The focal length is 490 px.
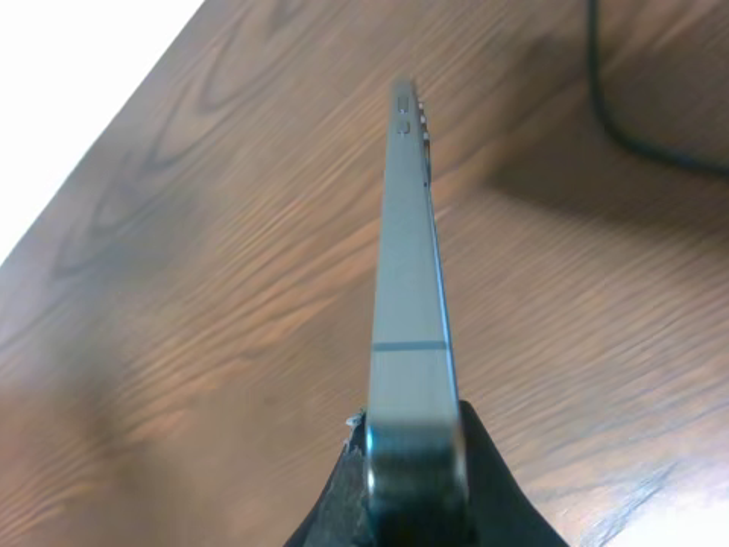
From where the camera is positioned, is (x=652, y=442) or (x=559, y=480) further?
(x=559, y=480)

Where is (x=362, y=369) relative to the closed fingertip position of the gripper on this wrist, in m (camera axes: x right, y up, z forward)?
(-0.009, -0.031, 0.240)

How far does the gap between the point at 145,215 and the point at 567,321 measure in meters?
0.422

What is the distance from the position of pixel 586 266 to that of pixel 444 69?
0.163 metres

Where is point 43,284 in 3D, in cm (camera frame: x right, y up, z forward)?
(-38.4, -1.4, 62.3)

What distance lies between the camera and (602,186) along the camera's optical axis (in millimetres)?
255

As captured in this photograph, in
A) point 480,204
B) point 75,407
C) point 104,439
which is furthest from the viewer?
point 75,407

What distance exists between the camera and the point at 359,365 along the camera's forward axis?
33.6cm

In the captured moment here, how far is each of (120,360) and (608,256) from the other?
45.7 centimetres

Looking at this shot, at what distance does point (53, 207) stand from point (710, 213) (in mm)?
683

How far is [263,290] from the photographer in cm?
39.8

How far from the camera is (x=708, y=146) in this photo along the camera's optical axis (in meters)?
0.227

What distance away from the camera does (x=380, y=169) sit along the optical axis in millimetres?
344

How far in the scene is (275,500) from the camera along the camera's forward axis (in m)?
0.365

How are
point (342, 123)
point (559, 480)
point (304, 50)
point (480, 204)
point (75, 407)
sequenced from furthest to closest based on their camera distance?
point (75, 407) > point (304, 50) > point (342, 123) > point (480, 204) > point (559, 480)

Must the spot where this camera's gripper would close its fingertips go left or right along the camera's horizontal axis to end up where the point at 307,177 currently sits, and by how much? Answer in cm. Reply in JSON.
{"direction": "left", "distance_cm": 5.1}

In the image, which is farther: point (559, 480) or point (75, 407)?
point (75, 407)

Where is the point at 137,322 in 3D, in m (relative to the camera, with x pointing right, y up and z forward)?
(-0.218, -0.048, 0.495)

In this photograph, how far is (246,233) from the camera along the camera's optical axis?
41.8cm

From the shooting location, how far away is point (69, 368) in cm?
56.2

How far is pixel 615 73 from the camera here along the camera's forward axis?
0.843ft

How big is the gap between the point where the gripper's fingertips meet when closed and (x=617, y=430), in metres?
0.190

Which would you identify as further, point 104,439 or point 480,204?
point 104,439

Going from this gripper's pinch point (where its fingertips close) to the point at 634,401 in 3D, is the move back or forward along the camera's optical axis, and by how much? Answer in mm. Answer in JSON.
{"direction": "forward", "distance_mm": 139}

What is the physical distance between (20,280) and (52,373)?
156mm

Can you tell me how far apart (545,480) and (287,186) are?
0.277 metres

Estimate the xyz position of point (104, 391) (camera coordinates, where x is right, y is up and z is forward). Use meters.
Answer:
(-0.260, -0.118, 0.516)
